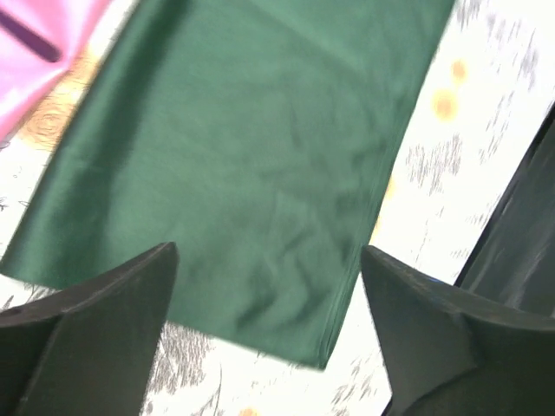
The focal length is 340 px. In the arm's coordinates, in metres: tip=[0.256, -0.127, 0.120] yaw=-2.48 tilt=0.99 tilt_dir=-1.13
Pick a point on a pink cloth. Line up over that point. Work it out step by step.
Pink cloth: at (64, 22)
Where the gripper would land: (224, 246)
Gap right in the picture ≈ -0.107 m
Gap up in the picture ≈ 0.144 m
Picture right, in the arm's axes = (cos(yaw), sin(yaw)) = (cos(-2.48), sin(-2.48)) = (-0.789, -0.614)
Picture up, in the arm's axes = (-sin(yaw), cos(yaw)) = (0.614, -0.789)
Move = gap right × picture right + gap up × picture up = -0.107 × (-0.789, -0.614) + 0.144 × (0.614, -0.789) = (0.173, -0.048) m
New position = tip + move = (0.256, -0.127) + (0.173, -0.048) = (0.429, -0.175) m
Distance to move = √(0.173² + (-0.048)²) = 0.180 m
Lined up to begin with (within 0.02 m)? 0.180 ≥ 0.02, so no
